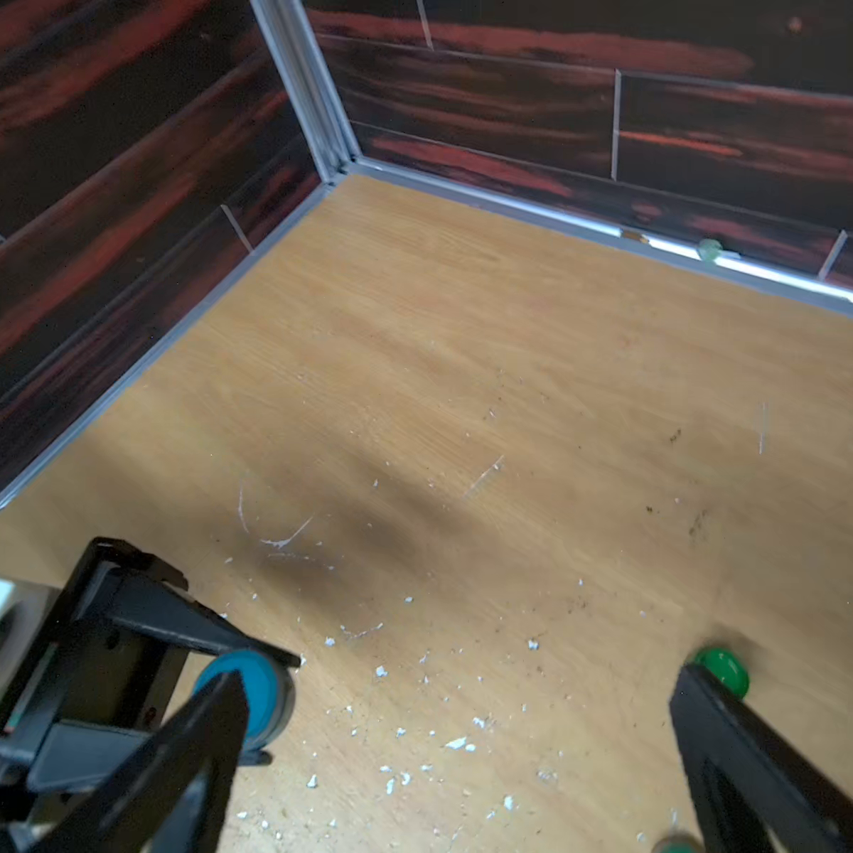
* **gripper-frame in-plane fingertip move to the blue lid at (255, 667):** 7.5 cm left and 7.3 cm down.
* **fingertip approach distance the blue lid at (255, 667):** 6.2 cm.
